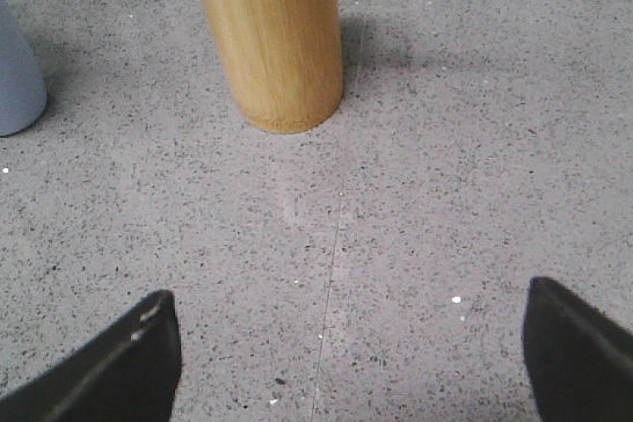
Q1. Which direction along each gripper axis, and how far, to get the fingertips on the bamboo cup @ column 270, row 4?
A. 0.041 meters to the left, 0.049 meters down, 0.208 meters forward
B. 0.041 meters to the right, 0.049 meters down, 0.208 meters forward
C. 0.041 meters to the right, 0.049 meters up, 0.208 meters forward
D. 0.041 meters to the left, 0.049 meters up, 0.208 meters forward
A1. D. 0.041 meters to the left, 0.049 meters up, 0.208 meters forward

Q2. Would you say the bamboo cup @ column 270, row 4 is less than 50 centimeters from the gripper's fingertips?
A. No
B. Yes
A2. B. Yes

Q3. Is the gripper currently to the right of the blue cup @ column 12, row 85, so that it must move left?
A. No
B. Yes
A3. B. Yes

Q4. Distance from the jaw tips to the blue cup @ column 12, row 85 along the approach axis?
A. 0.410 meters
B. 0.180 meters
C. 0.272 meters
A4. C. 0.272 meters

